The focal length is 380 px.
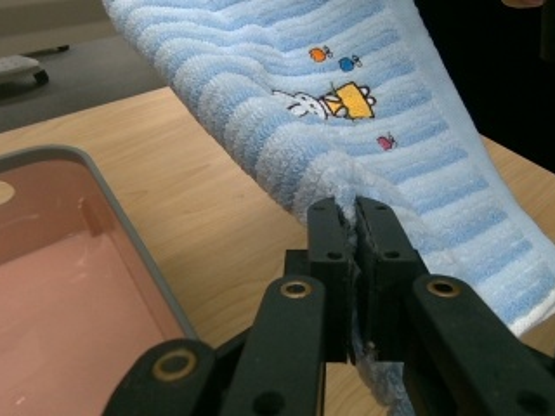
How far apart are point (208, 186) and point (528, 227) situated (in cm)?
29.8

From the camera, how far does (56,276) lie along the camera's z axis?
311mm

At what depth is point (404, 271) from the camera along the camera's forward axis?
7.6 centimetres

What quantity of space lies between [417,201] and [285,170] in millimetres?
67

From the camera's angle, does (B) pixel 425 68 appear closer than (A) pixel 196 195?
Yes

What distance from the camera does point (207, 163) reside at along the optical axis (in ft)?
1.38

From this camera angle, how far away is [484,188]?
165 millimetres

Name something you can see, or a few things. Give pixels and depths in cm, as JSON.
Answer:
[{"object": "towel", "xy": [356, 111], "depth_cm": 17.3}, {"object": "pink basin", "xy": [44, 260], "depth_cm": 32.2}]

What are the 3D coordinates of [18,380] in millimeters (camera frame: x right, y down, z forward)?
(-167, 112, 256)

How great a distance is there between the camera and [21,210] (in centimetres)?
30.5

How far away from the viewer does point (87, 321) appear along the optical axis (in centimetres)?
28.4

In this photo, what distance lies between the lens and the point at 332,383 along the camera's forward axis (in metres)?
0.25

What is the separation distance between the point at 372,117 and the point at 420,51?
4.6 cm

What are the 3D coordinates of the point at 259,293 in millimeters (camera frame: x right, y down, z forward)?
(-14, 69, 304)

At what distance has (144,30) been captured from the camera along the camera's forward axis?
0.16 meters

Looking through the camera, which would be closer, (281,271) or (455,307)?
(455,307)

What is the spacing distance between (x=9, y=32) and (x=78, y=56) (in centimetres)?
75.0

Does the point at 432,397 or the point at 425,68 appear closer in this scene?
the point at 432,397
